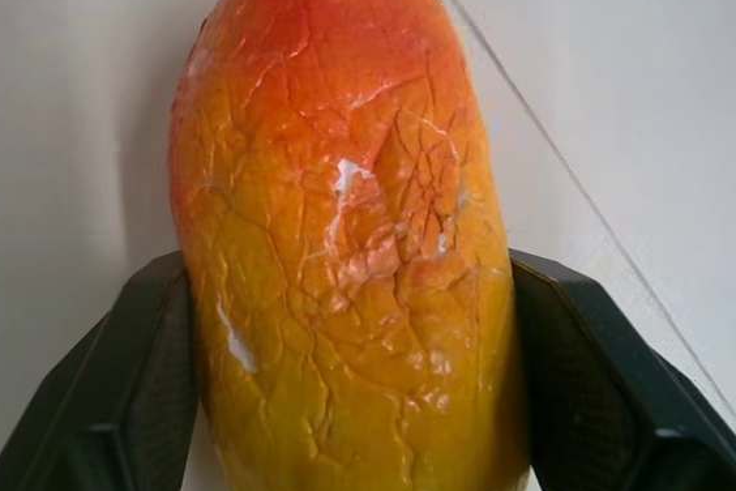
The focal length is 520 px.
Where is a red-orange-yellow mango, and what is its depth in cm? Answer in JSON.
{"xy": [345, 252], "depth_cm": 6.4}
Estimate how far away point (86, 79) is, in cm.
11.1
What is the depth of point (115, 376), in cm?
6.0
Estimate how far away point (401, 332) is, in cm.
6.3
